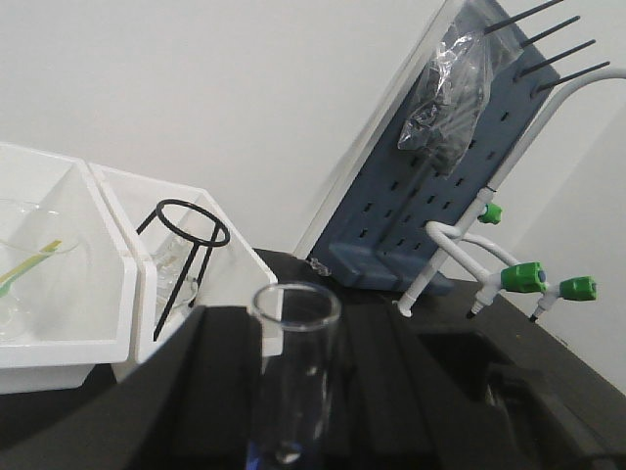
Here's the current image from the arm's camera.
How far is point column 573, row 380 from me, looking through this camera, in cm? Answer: 112.0
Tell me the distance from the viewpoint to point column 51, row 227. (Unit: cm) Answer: 46.2
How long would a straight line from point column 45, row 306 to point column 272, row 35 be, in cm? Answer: 42.3
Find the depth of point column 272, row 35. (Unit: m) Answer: 0.633
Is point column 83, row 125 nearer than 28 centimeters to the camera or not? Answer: No.
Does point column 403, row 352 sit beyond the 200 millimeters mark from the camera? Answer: No.
